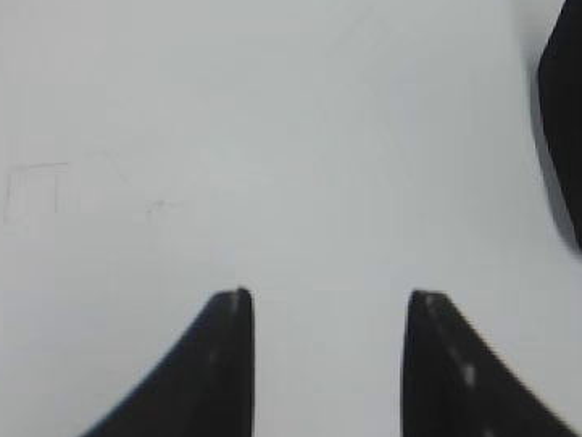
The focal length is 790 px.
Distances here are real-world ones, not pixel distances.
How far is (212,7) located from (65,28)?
102 millimetres

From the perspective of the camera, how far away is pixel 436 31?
21.27 inches

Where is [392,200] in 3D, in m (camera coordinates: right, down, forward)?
(0.058, -0.010, 0.451)

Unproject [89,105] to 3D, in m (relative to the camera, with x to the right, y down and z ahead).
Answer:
(-0.126, -0.071, 0.497)

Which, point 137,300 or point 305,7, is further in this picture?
point 305,7

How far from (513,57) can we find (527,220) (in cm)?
13.8

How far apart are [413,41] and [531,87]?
0.284ft

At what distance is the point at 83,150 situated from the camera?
475 millimetres

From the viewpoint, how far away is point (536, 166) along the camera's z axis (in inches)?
18.22

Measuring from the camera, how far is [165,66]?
519 millimetres

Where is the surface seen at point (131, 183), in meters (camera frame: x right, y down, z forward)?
(-0.092, -0.021, 0.460)

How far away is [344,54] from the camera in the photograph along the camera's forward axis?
527 mm

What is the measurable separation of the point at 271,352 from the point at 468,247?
12.1 cm

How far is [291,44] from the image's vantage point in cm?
53.3

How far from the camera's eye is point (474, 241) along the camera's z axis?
1.418ft

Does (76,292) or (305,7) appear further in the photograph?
(305,7)

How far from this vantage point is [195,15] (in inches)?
21.68

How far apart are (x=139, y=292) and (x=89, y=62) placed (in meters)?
0.185

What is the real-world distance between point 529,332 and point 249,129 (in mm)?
201

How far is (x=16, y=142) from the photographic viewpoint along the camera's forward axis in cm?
47.8
